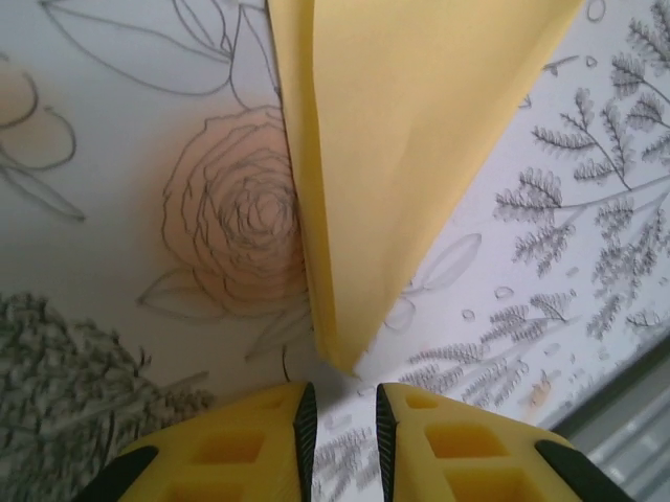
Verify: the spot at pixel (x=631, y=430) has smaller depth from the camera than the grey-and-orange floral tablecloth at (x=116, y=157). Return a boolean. false
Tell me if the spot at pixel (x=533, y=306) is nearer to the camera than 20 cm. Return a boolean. true
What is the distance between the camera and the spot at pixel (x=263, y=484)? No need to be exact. Roughly 6 cm from the viewpoint.
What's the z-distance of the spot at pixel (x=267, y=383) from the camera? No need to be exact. 9 cm.
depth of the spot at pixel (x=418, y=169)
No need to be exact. I'd estimate 9 cm.
